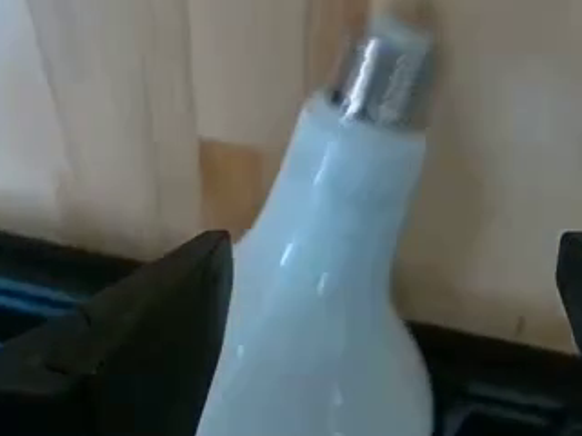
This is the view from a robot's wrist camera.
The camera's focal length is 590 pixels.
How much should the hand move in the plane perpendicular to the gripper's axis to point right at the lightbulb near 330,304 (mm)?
Go 14 millimeters left and 35 millimeters down.

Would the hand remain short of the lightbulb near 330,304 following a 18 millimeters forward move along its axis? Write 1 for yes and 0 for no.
1

